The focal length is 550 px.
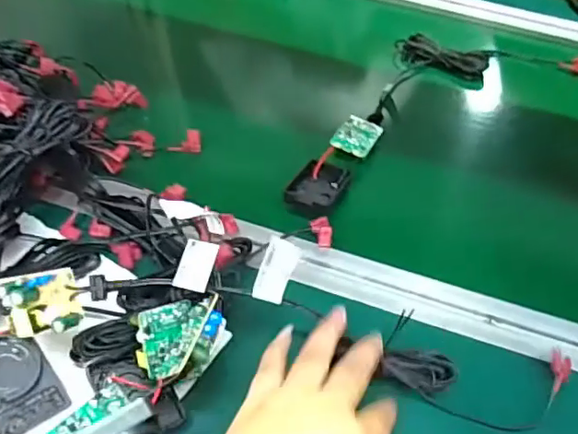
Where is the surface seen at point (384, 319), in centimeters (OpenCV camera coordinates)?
(7.1, 7.6, 40.2)

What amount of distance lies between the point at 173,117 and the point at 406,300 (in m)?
0.728

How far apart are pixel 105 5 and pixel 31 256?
23.18 inches

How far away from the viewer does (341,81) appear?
4.334 feet

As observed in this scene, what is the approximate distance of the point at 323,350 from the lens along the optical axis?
1.015ft

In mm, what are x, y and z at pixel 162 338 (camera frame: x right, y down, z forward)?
(-76, 75, 343)

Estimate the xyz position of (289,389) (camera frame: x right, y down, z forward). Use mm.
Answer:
(0, 91, 287)

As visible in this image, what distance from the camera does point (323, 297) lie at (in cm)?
41.7

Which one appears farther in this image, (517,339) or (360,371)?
(517,339)

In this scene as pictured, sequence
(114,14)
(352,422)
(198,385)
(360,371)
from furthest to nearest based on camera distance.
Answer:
1. (114,14)
2. (198,385)
3. (360,371)
4. (352,422)

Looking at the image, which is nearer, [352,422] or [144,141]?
[352,422]

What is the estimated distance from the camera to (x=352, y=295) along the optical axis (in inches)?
16.20

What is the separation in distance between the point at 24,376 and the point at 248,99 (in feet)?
3.626

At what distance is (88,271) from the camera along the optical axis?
1.401 feet

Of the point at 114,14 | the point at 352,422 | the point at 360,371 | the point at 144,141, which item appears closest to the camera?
the point at 352,422

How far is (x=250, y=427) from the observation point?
26.4cm

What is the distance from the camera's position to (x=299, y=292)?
0.418 m

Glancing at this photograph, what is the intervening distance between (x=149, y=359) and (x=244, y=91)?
43.59 inches

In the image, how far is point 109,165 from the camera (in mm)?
503

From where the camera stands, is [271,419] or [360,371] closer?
[271,419]

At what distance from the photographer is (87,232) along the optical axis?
452mm

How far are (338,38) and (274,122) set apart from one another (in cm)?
27.0

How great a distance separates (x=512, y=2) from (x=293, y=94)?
691 millimetres
